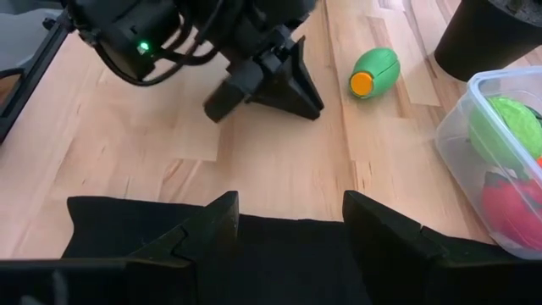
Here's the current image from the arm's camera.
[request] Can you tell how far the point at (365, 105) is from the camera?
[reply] 33.4 centimeters
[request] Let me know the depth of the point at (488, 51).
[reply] 33.5 centimeters
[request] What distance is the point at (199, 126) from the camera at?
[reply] 28.6 centimeters
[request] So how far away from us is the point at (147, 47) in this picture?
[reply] 21.8 centimeters
